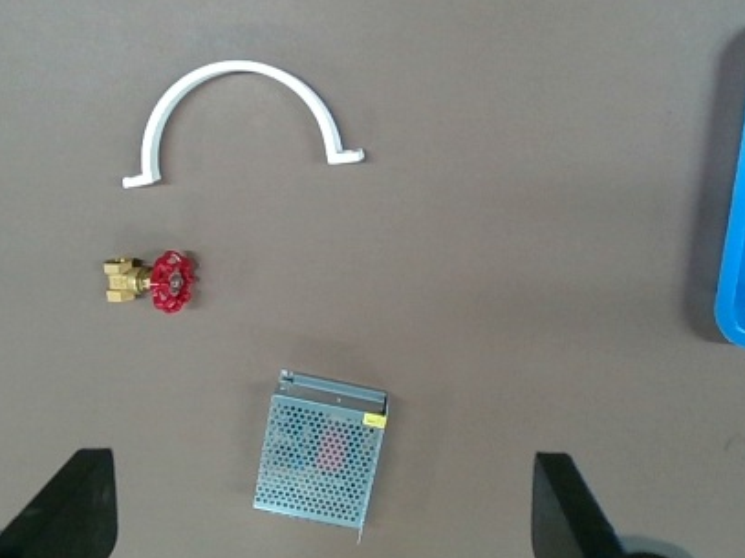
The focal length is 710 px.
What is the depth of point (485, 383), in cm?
62.2
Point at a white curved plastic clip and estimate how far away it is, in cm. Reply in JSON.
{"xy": [152, 138], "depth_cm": 58.1}
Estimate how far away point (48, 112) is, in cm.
59.8
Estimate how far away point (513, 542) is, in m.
0.647
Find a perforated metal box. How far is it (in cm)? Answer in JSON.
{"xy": [328, 425], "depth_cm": 60.1}
